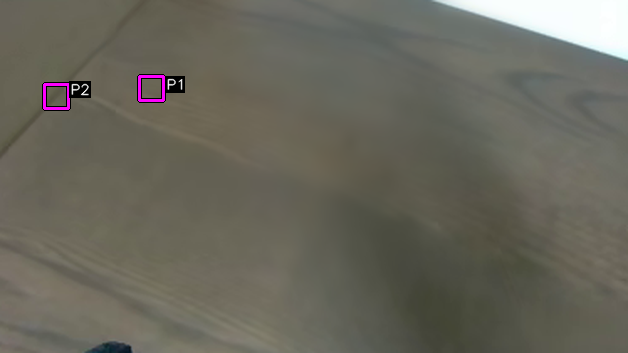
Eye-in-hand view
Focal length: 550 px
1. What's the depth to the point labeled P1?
It's roughly 719 millimetres from the lens.
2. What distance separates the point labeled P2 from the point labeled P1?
Somewhere around 115 millimetres.
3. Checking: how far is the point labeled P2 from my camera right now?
The point labeled P2 sits about 721 millimetres away.
